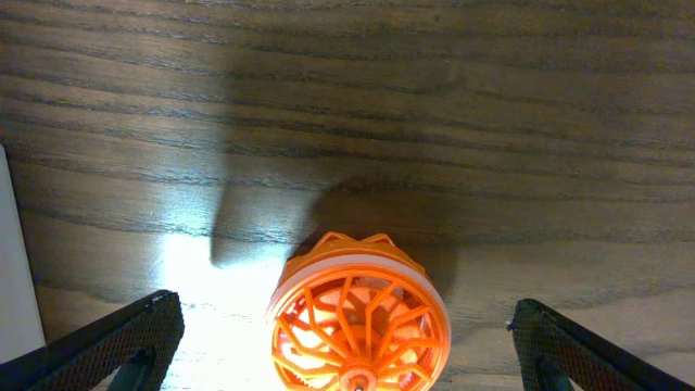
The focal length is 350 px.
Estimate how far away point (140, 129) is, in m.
0.102
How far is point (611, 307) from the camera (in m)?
0.120
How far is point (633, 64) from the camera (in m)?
0.099
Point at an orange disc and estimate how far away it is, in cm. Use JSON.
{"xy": [358, 318], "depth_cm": 9.2}
